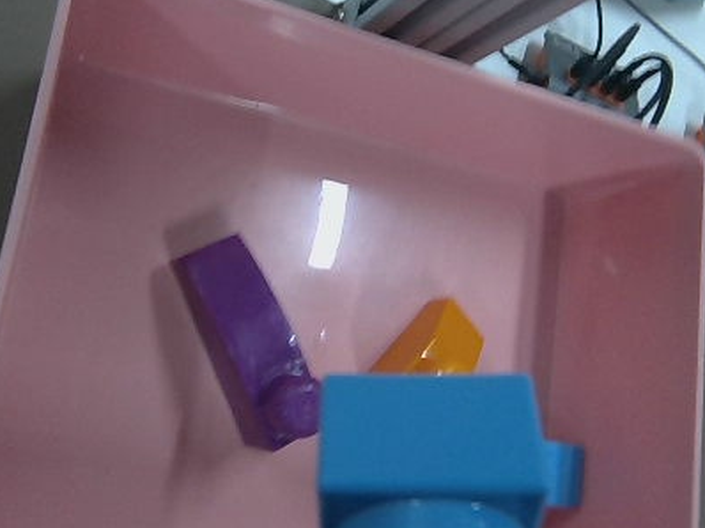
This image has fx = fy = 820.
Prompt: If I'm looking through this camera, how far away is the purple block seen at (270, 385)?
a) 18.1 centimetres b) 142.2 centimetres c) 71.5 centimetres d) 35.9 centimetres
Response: d)

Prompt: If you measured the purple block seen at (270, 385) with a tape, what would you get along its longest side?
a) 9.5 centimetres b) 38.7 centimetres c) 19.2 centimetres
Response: a)

